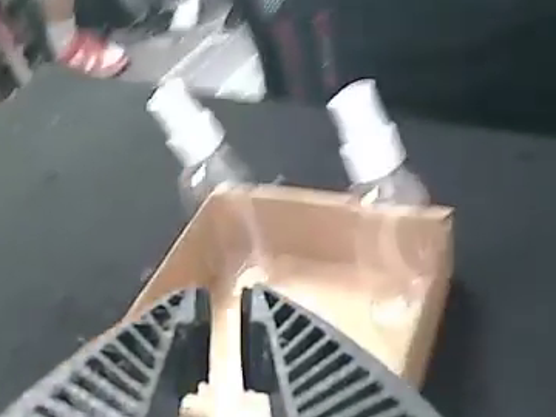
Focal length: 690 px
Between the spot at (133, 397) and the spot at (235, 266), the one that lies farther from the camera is the spot at (235, 266).
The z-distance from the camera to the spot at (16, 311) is 46.8 cm.
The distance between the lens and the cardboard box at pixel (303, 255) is 43.3 cm.
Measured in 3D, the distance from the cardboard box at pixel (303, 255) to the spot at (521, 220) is 13.2 cm.
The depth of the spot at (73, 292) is 46.9 cm.
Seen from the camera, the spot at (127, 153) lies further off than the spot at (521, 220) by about 14.2 cm.
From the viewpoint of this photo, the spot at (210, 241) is 43.2 cm away.
